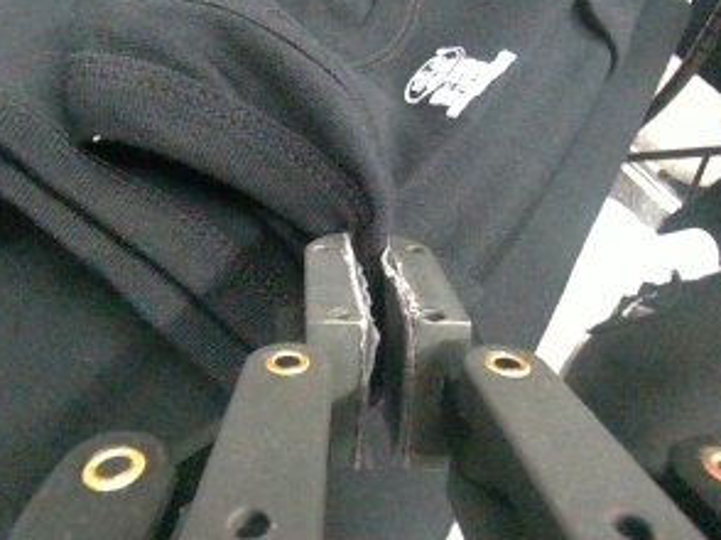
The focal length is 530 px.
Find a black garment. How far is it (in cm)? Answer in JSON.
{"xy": [50, 273], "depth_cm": 11.4}
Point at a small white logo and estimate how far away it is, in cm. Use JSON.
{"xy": [454, 77], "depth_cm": 16.4}
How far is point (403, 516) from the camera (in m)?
0.11
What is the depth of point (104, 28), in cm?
8.9
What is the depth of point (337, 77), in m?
0.10
